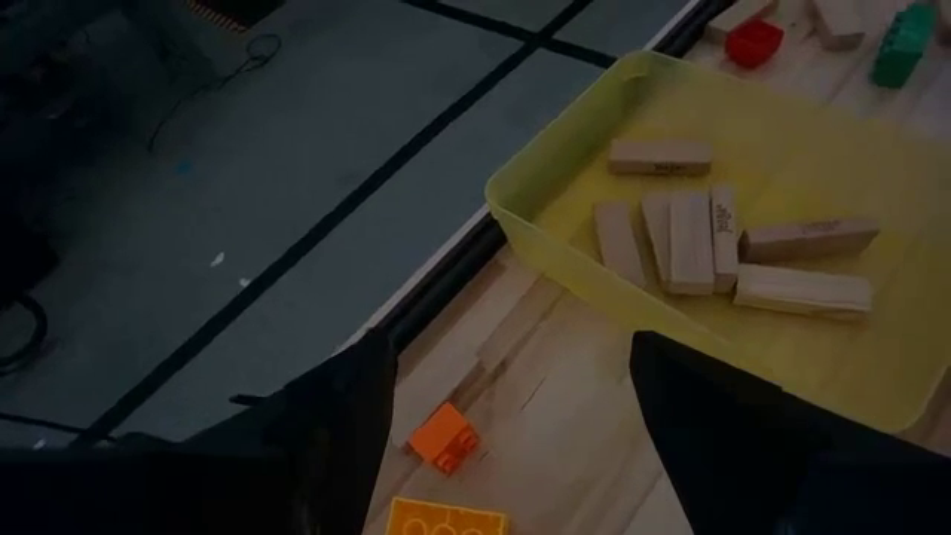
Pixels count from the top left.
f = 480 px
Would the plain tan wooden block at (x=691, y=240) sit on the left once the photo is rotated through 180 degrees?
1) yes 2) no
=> 1) yes
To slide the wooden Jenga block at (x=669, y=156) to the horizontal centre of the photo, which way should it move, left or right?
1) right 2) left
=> 2) left
